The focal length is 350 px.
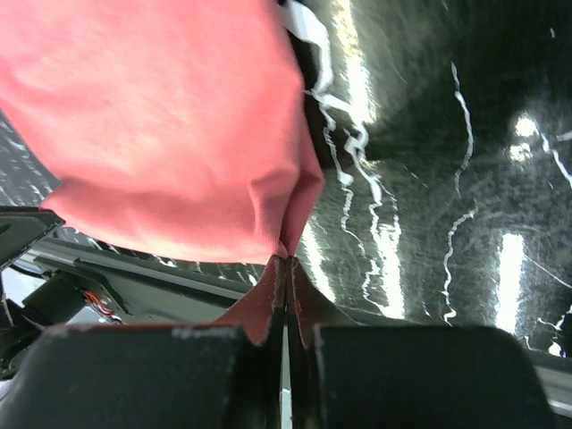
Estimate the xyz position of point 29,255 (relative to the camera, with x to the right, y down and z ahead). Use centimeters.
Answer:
(-39.2, 5.6, 52.2)

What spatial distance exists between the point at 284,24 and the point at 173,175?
0.118 meters

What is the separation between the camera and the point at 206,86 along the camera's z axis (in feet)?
0.552

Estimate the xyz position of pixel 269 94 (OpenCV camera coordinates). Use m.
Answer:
(-0.009, -0.055, 0.155)

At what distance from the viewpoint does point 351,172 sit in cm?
16.7

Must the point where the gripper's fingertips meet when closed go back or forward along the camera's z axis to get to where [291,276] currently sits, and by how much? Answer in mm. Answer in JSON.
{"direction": "back", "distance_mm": 32}

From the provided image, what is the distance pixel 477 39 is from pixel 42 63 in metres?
0.235

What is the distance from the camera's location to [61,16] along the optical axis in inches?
7.10

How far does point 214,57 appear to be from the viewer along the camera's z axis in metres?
0.156

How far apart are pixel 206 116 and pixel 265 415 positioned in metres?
0.150

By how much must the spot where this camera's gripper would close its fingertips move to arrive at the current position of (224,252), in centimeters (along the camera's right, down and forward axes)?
(-3.5, 0.0, 4.9)

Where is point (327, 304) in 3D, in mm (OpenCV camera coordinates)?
(10, 23, 93)

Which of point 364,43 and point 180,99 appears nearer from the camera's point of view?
point 364,43

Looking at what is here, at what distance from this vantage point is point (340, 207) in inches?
7.25

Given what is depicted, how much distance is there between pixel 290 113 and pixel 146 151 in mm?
110

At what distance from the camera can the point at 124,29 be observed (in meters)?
0.168

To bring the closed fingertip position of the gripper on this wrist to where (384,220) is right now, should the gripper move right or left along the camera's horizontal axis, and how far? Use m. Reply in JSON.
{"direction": "right", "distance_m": 0.049}

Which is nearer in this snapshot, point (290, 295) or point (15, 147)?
point (290, 295)

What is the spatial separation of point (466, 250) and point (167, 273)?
0.283 metres

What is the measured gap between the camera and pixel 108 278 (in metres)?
0.442

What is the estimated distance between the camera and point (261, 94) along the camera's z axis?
157 millimetres

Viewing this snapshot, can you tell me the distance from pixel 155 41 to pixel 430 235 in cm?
16.0

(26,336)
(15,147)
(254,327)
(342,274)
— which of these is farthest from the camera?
(26,336)

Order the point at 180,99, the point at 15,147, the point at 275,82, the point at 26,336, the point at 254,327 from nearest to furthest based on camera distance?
the point at 254,327, the point at 275,82, the point at 180,99, the point at 15,147, the point at 26,336

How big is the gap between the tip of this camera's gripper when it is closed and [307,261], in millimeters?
78

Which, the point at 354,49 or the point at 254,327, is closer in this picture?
the point at 254,327

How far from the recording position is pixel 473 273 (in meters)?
0.169
